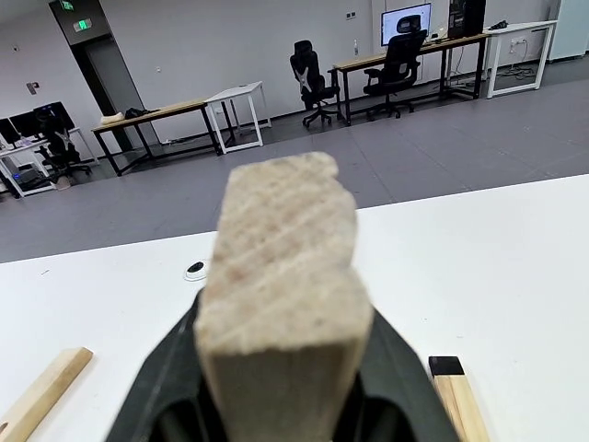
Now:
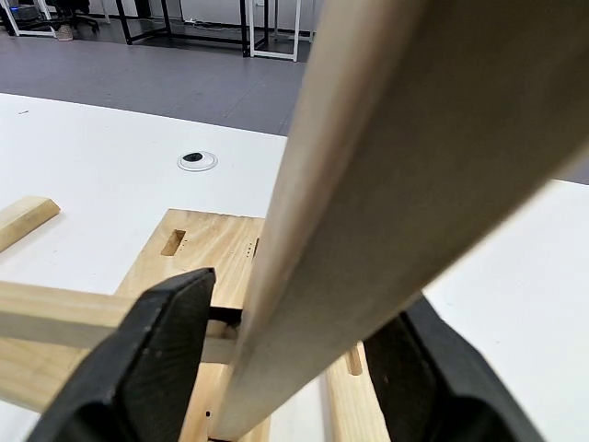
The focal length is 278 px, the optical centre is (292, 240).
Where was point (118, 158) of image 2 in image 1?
[132, 290]
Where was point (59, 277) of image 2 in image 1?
[103, 418]
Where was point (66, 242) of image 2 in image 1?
[103, 383]
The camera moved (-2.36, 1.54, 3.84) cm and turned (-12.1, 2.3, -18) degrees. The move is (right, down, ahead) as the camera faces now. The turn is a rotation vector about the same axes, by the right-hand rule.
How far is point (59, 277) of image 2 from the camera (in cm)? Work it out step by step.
In image 1: (103, 418)
Lens distortion: small
Corrected for the turn = (103, 418) rotated by (12.1, -2.3, 18) degrees = (68, 287)
Parallax in y = 287 − 277 = 10 px
Pixels from centre = 287 − 240 = 47 px
Depth = (focal length × move down − pixels from centre × move ahead) / parallax = (278 × 1.54 − 47 × 3.84) / 10 = (428.12 − 180.48) / 10 = 247.64 / 10 = 24.8 cm
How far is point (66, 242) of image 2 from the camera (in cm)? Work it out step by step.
In image 1: (103, 383)
Lens distortion: small
Corrected for the turn = (103, 383) rotated by (12.1, -2.3, 18) degrees = (73, 256)
Parallax in y = 256 − 242 = 14 px
Pixels from centre = 256 − 240 = 16 px
Depth = (focal length × move down − pixels from centre × move ahead) / parallax = (278 × 1.54 − 16 × 3.84) / 14 = (428.12 − 61.44) / 14 = 366.68 / 14 = 26.2 cm
